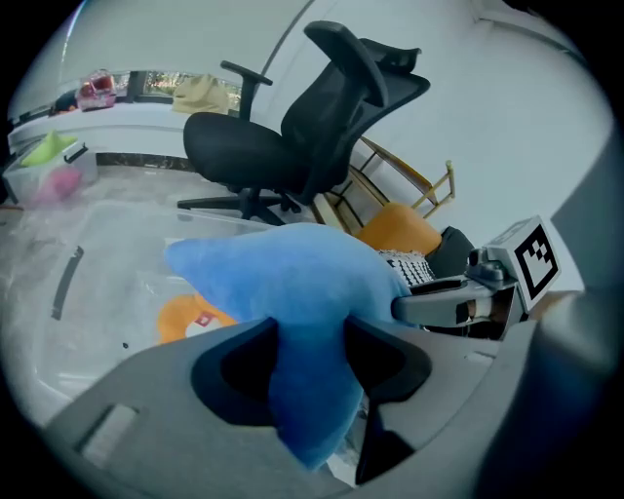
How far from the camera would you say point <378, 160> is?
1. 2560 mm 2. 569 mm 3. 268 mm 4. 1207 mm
4.
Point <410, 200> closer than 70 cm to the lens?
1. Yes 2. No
2.
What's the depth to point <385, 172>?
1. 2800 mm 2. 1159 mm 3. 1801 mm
2.
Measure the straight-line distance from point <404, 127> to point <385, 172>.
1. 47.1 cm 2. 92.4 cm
1.
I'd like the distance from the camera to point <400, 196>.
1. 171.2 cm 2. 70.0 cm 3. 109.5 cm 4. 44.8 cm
3.
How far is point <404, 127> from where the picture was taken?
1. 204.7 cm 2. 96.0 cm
2.
